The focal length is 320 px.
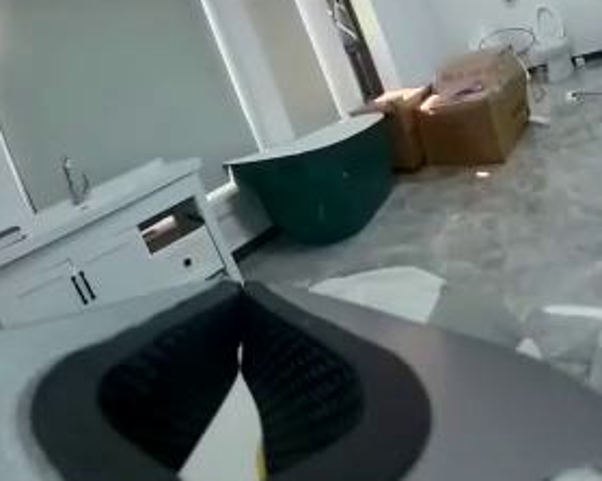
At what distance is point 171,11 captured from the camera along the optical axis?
1.64 m

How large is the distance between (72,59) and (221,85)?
38.77 inches

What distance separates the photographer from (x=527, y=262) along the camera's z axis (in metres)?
1.25

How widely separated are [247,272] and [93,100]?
1.35 metres

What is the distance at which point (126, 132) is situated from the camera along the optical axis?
1.63m

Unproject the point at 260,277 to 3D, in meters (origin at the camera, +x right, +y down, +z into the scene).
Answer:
(-0.226, 0.209, 1.896)

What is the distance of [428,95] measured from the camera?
2288mm

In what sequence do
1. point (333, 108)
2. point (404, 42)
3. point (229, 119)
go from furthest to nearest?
point (404, 42) → point (333, 108) → point (229, 119)

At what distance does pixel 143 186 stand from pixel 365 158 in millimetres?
1244

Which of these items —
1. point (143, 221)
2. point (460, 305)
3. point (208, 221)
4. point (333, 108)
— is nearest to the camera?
point (460, 305)

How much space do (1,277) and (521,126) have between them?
3.04 meters

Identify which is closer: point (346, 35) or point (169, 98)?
point (169, 98)

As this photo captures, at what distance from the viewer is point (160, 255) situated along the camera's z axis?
1.31 metres

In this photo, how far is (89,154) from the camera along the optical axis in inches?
59.82

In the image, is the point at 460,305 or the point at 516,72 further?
the point at 516,72

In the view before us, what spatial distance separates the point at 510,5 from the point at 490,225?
325.4cm

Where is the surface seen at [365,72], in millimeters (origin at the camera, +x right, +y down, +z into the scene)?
(741, -1716, 3149)

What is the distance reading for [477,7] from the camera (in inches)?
123.07

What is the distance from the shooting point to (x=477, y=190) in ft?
6.00

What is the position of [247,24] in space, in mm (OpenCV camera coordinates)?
(-342, -1473, 1902)

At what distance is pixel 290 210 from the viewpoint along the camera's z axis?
1.77m

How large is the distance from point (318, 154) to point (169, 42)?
1.23m
